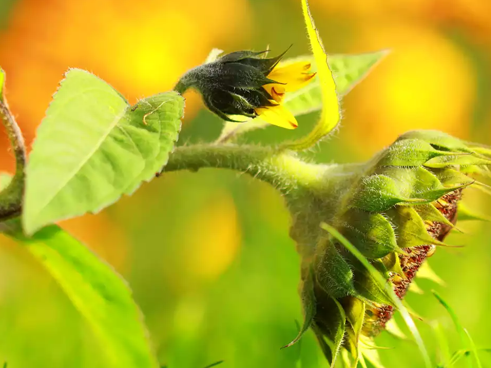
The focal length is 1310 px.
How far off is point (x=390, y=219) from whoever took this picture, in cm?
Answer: 32 cm
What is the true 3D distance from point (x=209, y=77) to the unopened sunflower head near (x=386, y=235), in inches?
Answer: 2 in
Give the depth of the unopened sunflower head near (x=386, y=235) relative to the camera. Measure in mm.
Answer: 318 mm
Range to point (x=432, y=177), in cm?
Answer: 32 cm
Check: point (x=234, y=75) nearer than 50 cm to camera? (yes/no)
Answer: yes
